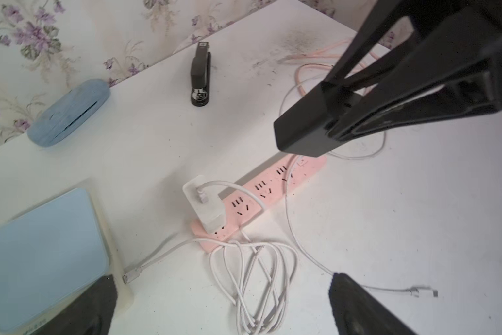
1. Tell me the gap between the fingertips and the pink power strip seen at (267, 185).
~0.24 meters.
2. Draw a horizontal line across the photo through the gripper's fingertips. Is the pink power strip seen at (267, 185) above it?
Yes.
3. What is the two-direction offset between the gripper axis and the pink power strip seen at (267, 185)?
Right: 0.07 meters / down: 0.09 meters.
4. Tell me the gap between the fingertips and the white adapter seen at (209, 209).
~0.16 meters.
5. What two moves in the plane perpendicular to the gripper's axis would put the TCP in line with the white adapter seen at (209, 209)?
Left: 0.02 meters / down: 0.07 meters.
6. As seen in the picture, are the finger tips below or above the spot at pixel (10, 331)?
Above.
